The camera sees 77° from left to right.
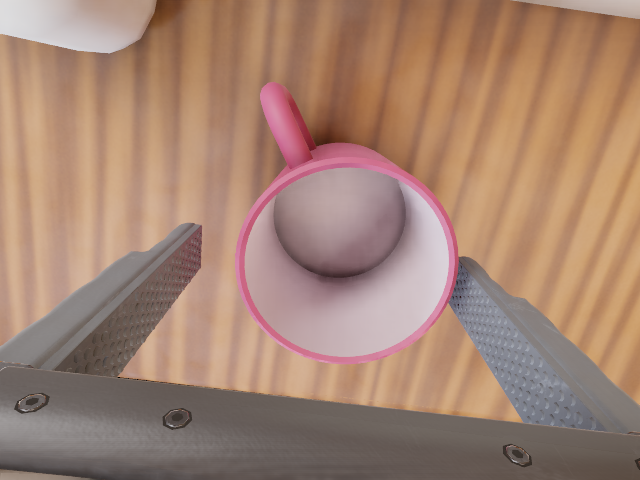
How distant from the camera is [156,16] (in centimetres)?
22.0

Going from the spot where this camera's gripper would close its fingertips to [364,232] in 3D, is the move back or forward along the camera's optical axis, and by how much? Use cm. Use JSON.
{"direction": "forward", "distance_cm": 4.4}

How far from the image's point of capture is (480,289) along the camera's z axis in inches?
6.71

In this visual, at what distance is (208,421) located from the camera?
68mm

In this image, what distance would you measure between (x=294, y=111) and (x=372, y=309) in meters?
0.112

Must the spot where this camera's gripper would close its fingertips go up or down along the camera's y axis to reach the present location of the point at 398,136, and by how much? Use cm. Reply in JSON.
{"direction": "up", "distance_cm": 7.3}

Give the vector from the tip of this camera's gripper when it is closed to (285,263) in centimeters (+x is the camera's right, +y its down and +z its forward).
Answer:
(-2.4, 0.3, 3.5)

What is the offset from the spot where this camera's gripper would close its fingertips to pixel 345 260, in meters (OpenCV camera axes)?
(0.013, 0.002, 0.050)

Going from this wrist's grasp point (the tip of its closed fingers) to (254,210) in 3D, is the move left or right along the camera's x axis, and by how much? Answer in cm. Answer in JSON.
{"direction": "left", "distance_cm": 3.0}

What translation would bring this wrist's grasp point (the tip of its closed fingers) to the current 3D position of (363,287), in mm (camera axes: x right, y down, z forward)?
(23, 18, 35)

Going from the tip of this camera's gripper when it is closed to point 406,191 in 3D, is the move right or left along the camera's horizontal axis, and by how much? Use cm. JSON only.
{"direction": "right", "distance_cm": 4.4}

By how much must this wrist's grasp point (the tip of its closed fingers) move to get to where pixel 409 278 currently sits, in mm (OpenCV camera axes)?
(44, 9, 5)

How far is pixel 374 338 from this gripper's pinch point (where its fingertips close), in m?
0.045

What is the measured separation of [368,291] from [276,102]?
0.123m

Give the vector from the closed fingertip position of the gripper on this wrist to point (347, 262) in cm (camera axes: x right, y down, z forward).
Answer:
(1.4, 0.3, 5.1)

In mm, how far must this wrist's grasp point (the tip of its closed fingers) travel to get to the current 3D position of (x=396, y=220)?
65

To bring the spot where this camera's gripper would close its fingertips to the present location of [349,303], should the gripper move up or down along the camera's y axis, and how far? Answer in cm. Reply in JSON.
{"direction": "down", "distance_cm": 2.5}

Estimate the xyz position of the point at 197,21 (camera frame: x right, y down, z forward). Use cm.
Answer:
(-6.7, -12.0, 22.1)

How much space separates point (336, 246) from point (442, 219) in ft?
0.336

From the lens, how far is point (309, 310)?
8.46 inches
